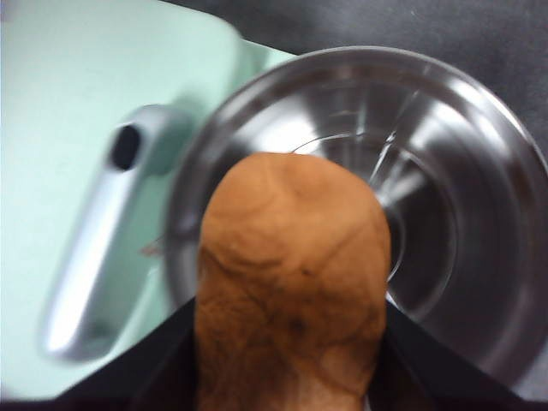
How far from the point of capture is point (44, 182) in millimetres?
233

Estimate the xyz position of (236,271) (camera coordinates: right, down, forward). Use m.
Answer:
(-0.009, 0.014, 0.080)

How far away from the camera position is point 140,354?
0.08m

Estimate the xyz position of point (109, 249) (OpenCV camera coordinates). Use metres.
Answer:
(-0.082, 0.022, 0.185)

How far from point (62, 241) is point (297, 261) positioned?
20.0 centimetres

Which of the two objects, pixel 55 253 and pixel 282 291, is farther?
pixel 55 253

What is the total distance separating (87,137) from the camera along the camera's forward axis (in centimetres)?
22.7

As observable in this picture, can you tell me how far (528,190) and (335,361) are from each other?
0.411ft

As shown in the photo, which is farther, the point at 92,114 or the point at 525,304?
the point at 92,114

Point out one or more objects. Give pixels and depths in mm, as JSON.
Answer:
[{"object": "potato", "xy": [291, 282], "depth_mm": 78}]

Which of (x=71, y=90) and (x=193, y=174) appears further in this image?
(x=71, y=90)

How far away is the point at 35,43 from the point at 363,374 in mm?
270

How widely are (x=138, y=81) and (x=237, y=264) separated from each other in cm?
18.0

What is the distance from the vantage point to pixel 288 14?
0.32 m

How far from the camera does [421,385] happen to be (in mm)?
69

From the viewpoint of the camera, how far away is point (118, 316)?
0.720ft

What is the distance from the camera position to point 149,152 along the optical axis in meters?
0.18

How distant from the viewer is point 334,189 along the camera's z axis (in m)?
0.09
